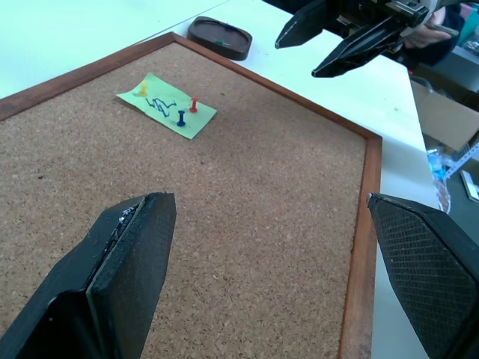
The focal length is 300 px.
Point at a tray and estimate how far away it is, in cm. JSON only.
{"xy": [218, 37], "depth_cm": 41.2}
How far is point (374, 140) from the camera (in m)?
0.340
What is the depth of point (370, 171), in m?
0.294
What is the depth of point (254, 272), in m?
0.181
